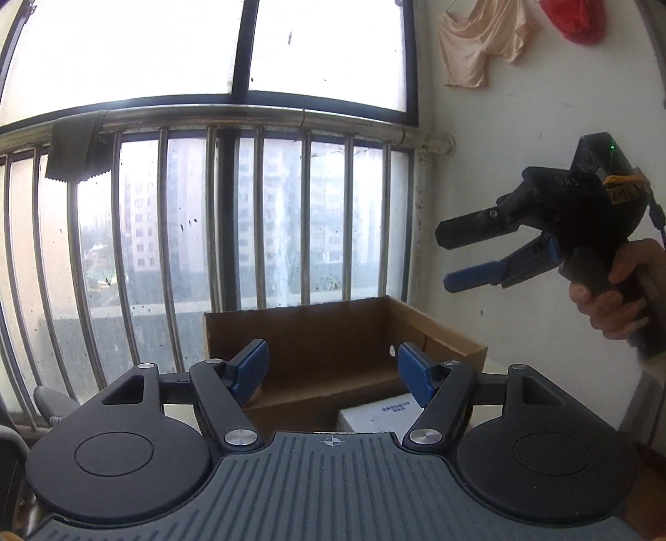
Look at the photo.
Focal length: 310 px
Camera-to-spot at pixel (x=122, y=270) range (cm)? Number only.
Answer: 60.0
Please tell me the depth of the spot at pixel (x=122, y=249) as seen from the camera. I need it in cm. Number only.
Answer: 59.9
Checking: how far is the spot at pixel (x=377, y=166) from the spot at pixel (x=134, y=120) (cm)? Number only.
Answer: 66.6
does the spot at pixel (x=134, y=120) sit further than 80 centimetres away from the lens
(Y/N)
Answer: N
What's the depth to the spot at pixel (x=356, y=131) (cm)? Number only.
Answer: 73.9
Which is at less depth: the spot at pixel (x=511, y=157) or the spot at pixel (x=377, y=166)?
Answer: spot at pixel (x=511, y=157)
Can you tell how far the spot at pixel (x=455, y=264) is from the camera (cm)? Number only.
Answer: 89.8
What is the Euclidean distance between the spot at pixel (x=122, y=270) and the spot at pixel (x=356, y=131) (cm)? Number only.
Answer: 66.3
